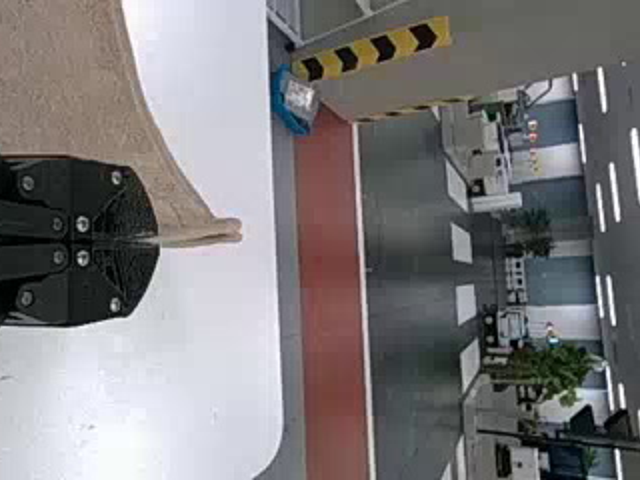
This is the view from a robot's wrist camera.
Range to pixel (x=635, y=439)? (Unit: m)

5.071

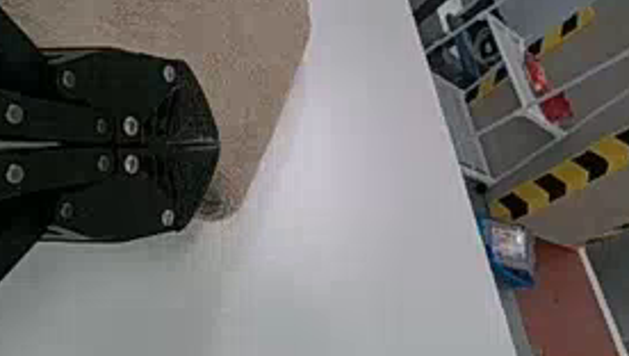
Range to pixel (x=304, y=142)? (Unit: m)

0.330

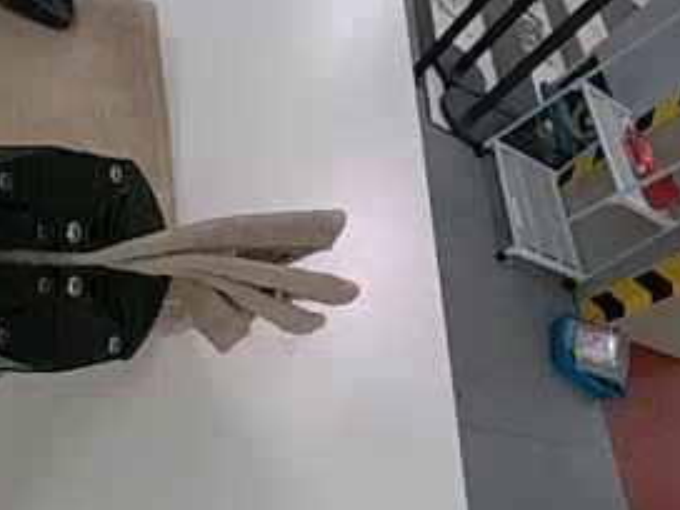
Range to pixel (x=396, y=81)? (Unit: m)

0.597

